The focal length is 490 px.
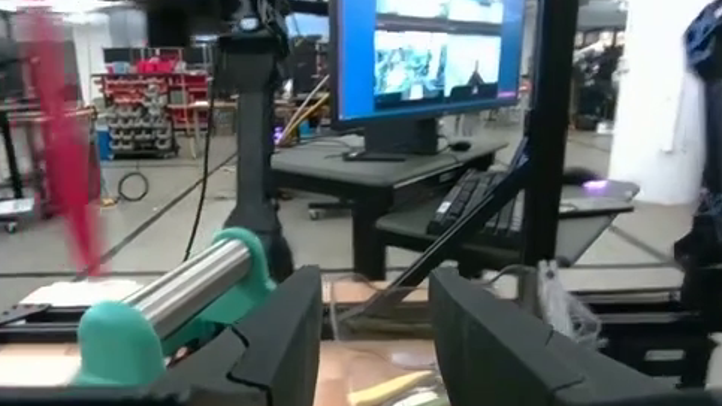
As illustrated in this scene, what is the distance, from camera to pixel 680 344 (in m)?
0.646

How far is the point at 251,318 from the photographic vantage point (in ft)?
0.259

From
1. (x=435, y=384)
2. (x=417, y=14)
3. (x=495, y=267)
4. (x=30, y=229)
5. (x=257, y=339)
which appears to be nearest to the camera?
(x=257, y=339)

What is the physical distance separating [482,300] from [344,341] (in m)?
0.568

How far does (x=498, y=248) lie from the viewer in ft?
2.453

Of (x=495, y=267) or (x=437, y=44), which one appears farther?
(x=437, y=44)

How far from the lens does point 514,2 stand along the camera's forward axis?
1.228m

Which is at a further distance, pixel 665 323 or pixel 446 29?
pixel 446 29

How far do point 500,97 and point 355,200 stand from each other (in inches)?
21.17

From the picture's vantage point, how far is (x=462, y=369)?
8.7 centimetres

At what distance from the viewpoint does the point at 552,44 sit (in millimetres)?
554

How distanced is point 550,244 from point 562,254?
0.512 feet

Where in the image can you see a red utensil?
(59, 154)

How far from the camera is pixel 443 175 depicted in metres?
1.078

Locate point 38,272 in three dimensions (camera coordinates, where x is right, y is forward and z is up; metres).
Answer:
(-1.954, 2.793, -0.421)

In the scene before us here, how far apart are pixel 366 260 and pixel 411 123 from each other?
1.103 feet

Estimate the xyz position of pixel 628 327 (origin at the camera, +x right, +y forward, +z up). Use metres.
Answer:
(0.346, 0.646, -0.162)

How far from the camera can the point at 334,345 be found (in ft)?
2.035
